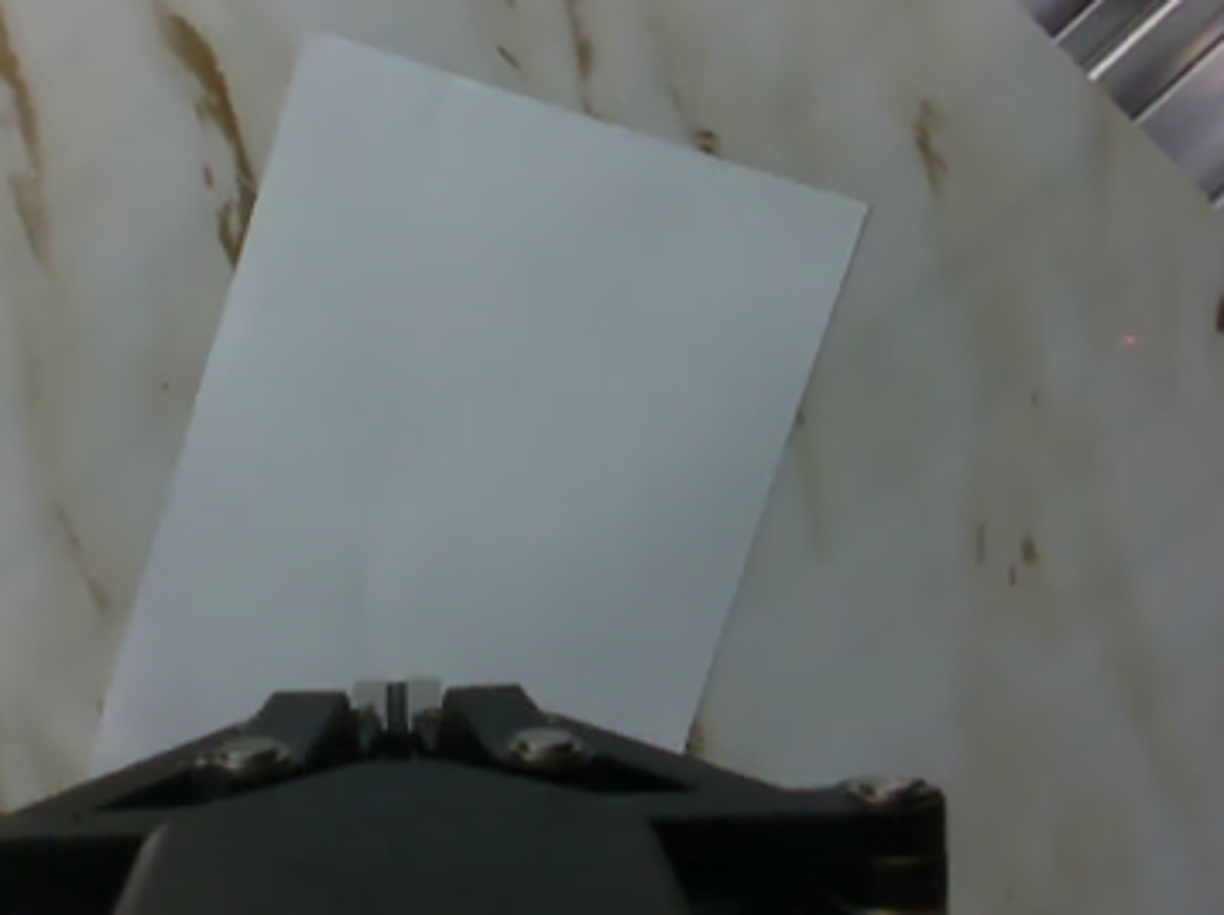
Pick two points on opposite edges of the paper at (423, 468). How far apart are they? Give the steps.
Real span: about 20.6 cm
Endpoints: (201, 399), (741, 567)
Apparent span = sqrt((741 - 201)^2 + (567 - 399)^2) = 566 px
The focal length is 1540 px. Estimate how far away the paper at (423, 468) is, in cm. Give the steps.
Depth = focal length * real span / apparent span = 1540 * 20.6 / 566 = 56.0 cm
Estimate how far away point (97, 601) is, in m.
0.584
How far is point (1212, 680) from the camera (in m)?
0.548
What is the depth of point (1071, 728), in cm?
55.4
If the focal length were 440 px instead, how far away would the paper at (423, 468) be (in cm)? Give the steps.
Depth = focal length * real span / apparent span = 440 * 20.6 / 566 = 16.0 cm
